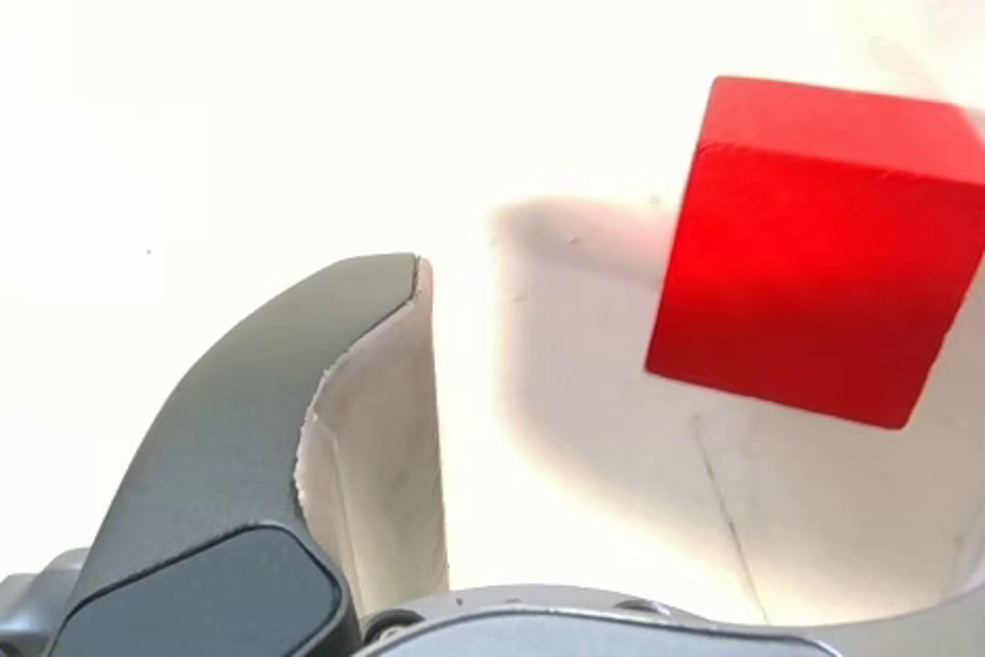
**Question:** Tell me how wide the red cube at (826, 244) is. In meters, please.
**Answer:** about 0.040 m

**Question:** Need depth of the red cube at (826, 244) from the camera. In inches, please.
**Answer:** about 4.5 in

